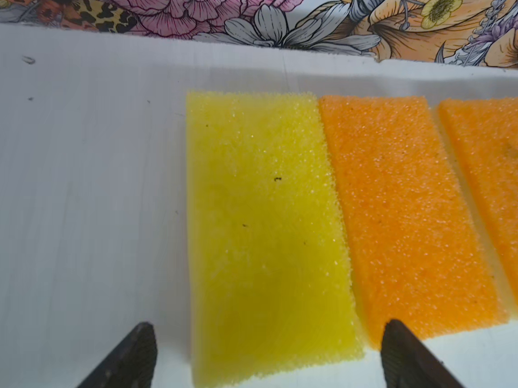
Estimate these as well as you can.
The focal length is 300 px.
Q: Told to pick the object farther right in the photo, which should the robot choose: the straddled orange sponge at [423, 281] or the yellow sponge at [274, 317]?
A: the straddled orange sponge
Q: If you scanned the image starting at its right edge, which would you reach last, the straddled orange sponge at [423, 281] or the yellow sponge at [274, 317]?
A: the yellow sponge
